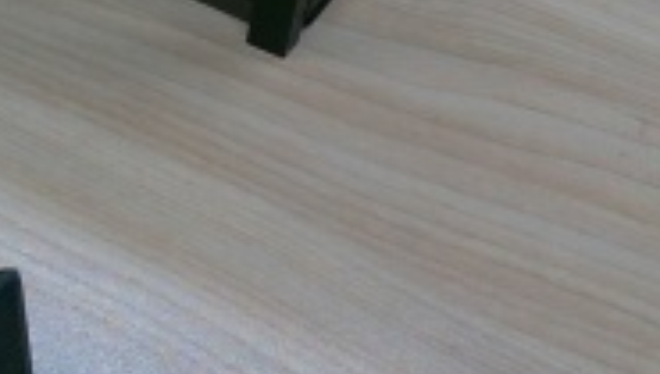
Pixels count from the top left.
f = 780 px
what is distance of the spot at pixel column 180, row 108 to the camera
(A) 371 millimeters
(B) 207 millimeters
B
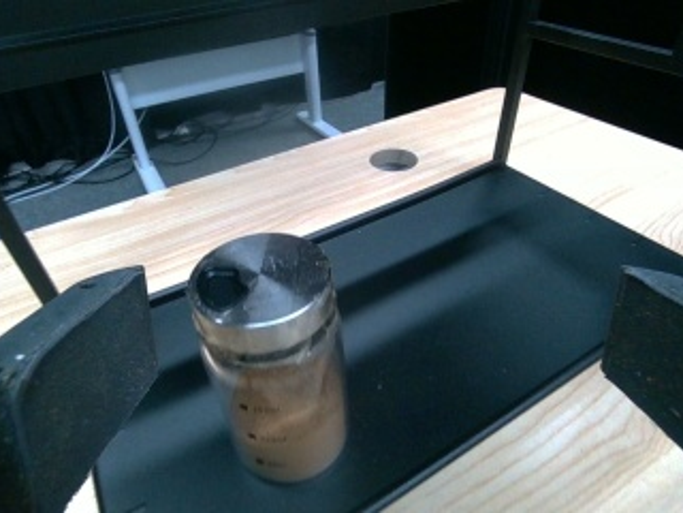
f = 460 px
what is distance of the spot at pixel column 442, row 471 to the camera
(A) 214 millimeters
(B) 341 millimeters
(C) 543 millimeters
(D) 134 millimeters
A
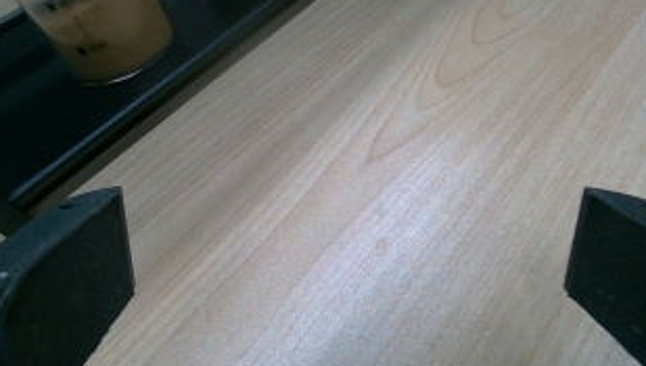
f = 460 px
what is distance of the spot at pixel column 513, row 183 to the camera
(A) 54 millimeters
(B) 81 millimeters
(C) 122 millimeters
C
